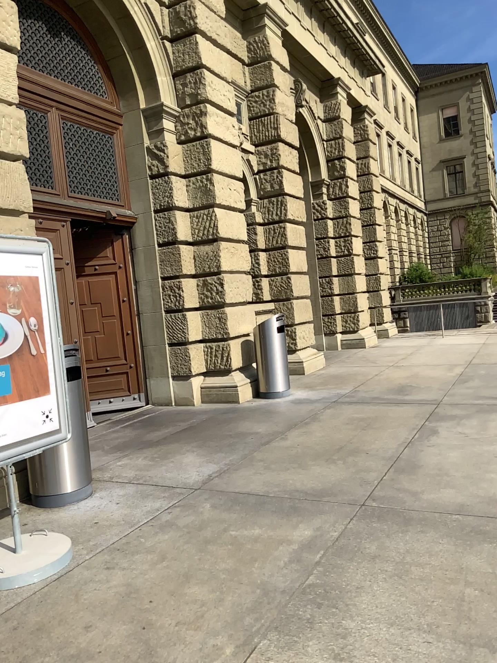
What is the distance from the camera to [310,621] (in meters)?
2.55

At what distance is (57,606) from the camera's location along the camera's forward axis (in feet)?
9.41

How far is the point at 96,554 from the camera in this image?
11.3 feet

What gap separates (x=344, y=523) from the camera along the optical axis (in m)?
3.58

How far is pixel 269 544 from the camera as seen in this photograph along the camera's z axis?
337 centimetres

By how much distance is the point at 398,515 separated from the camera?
143 inches

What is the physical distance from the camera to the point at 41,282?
11.8ft

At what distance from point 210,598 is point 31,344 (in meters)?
1.91

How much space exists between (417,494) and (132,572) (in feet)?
6.56

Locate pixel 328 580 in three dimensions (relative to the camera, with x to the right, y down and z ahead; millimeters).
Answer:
(429, 1349, 2912)

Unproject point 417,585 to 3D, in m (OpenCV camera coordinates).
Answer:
(0.86, 1.32, 2.80)

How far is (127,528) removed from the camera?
12.5ft

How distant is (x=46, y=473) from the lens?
4.34 metres

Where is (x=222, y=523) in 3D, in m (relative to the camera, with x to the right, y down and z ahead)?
(-0.17, 1.34, 3.72)
